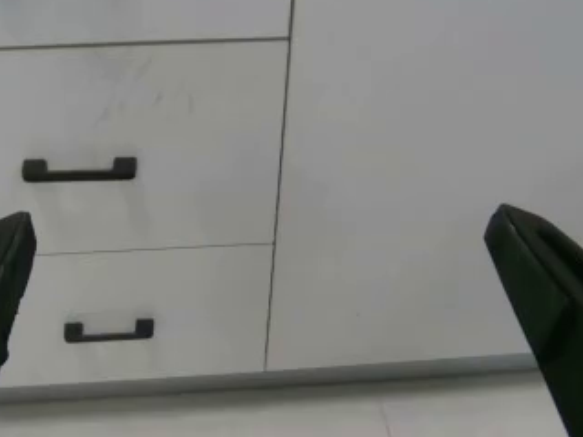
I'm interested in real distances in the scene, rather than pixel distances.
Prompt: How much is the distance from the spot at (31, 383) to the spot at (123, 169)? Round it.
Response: 0.34 m

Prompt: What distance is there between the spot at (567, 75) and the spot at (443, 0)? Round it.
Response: 0.15 m

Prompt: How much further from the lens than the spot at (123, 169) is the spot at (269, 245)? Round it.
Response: 0.10 m

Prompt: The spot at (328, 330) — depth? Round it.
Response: 0.73 m

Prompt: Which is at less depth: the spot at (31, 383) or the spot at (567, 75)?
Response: the spot at (567, 75)

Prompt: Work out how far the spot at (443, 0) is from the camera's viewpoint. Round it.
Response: 0.52 m

